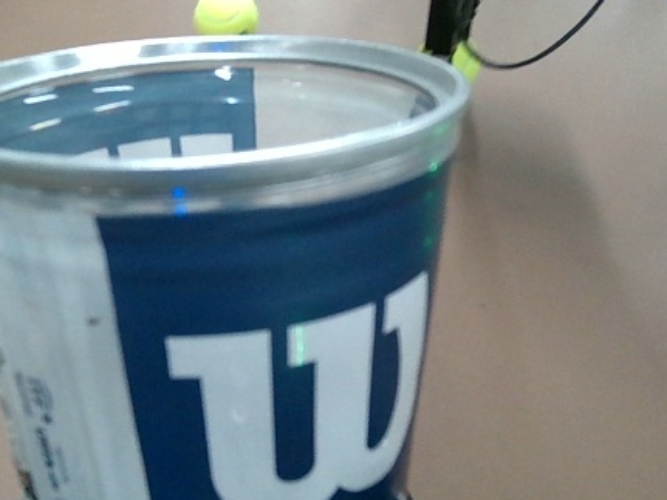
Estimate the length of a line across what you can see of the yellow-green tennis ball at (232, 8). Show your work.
Real size ≈ 6.4 cm
Edges: (195, 10), (256, 7)
Size in the image = √((256 - 195)² + (10 - 7)²) = 61 px
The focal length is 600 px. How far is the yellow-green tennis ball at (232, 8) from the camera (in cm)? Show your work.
Depth = focal length × real size / size in the image = 600 × 6.4 / 61 = 63.0 cm
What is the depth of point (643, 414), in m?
0.404
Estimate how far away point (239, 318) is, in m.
0.064
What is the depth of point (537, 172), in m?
0.590
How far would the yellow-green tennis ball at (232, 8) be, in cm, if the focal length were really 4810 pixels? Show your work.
Depth = focal length × real size / size in the image = 4810 × 6.4 / 61 = 504.7 cm
